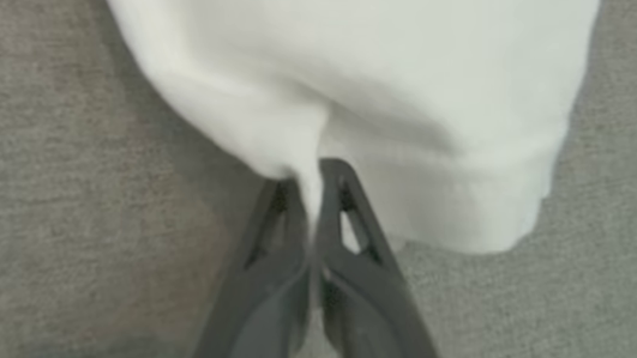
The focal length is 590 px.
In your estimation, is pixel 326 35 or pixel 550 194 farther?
pixel 550 194

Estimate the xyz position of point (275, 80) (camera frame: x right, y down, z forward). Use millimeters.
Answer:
(-7, -16, 97)

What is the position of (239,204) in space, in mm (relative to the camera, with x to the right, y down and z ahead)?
(-16, 5, 122)

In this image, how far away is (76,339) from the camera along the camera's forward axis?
0.108 m

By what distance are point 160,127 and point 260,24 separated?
0.117 feet

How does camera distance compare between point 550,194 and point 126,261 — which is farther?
point 550,194

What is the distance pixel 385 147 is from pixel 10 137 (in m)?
0.066

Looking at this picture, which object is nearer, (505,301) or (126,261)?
(126,261)

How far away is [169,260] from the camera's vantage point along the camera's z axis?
0.115 metres

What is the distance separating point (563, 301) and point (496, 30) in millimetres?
85

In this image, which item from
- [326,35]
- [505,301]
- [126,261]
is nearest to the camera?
[326,35]

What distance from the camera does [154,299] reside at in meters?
0.114

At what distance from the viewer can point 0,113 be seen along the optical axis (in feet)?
0.344

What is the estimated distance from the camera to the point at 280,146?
0.097m

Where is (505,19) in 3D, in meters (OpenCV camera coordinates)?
(0.033, -0.028, 0.101)

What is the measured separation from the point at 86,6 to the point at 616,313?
0.151 metres

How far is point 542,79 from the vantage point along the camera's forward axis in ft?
0.335

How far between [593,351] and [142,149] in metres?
0.125

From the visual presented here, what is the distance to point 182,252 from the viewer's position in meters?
0.116

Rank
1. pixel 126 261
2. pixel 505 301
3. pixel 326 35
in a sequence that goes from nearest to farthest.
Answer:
pixel 326 35 → pixel 126 261 → pixel 505 301

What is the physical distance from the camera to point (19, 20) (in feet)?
0.352

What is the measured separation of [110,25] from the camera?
0.114 meters

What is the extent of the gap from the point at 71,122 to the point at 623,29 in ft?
0.522
